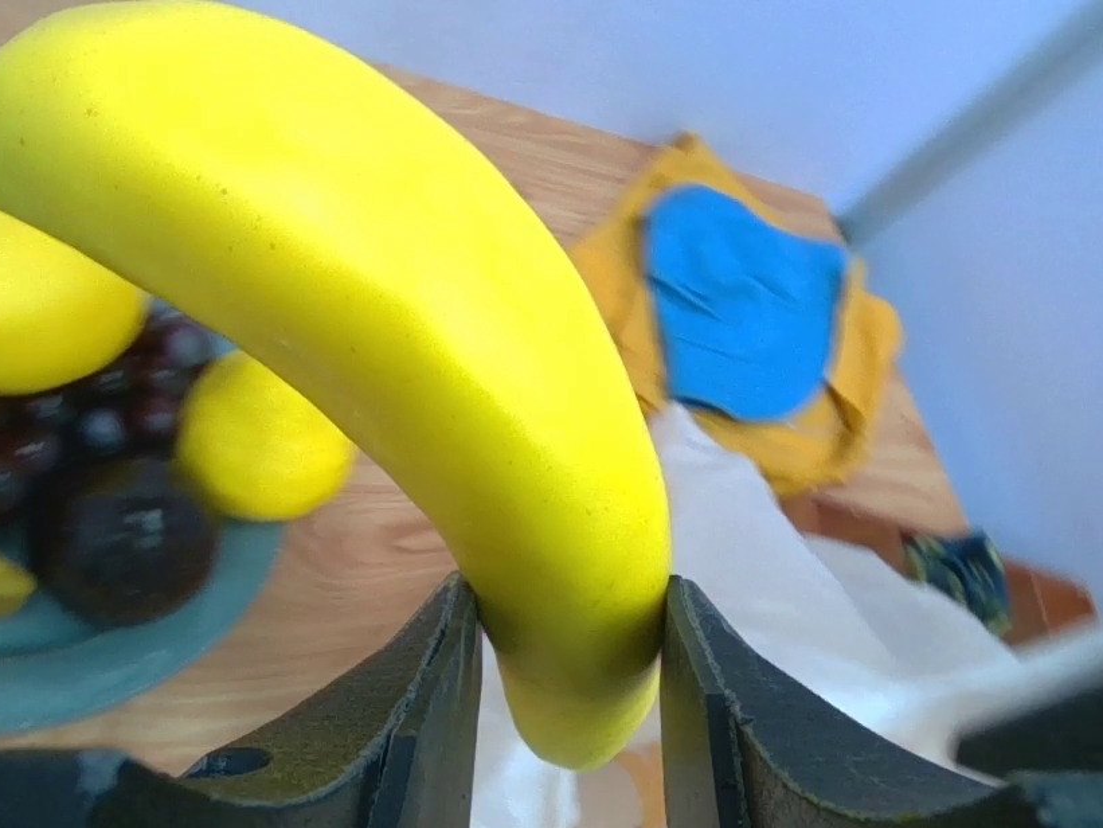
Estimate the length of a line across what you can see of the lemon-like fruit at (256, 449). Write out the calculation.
Actual size: about 6.7 cm
Edges: (191, 391), (319, 505)
Apparent size = sqrt((319 - 191)^2 + (505 - 391)^2) = 171 px
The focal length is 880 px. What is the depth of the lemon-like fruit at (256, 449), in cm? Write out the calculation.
Depth = focal length * actual size / apparent size = 880 * 6.7 / 171 = 34.5 cm
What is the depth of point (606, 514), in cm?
11.4
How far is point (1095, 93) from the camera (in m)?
0.744
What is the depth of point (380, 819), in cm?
7.0
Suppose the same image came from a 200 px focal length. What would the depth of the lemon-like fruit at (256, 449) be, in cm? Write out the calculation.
Depth = focal length * actual size / apparent size = 200 * 6.7 / 171 = 7.8 cm
